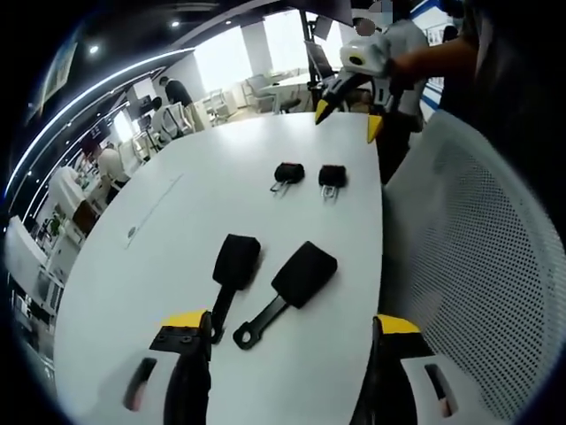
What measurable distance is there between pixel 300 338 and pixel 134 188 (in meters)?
0.814

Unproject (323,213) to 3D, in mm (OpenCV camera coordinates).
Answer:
(53, -18, 310)

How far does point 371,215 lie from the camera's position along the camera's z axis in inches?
11.44

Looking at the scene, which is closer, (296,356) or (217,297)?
(296,356)

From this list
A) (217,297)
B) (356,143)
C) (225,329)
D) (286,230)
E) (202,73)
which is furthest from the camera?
(202,73)

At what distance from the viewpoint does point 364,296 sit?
0.214 metres

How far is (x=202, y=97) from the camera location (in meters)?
3.255

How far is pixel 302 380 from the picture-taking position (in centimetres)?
16.0

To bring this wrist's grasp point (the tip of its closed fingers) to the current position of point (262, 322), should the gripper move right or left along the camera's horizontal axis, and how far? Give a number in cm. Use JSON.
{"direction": "left", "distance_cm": 4.0}

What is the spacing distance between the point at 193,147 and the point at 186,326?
0.782m

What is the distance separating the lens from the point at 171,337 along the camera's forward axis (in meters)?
0.064

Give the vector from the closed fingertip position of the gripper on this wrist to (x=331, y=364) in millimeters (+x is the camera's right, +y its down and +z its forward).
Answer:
(42, 101, 52)

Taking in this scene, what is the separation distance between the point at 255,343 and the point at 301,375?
0.070 m

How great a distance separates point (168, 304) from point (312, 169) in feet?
1.266

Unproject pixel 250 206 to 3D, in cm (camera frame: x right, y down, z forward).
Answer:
(-7.8, -3.4, 35.1)

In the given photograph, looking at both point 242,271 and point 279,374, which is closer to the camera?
point 279,374

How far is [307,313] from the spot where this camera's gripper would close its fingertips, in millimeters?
111

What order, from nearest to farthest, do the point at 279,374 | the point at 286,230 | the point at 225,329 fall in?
the point at 279,374 → the point at 225,329 → the point at 286,230

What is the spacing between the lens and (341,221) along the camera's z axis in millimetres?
294

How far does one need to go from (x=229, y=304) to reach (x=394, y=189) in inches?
12.82

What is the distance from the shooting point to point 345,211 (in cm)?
30.6

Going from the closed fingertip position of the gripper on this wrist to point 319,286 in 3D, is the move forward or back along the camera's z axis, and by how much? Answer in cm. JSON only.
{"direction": "forward", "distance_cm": 10.7}

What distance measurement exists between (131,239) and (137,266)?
119mm

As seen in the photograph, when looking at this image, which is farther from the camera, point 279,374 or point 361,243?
point 361,243

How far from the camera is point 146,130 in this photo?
1.875 meters

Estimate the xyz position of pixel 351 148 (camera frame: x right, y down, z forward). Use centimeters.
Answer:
(15.2, -19.4, 43.4)

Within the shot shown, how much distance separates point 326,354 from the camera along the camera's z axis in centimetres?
17.6
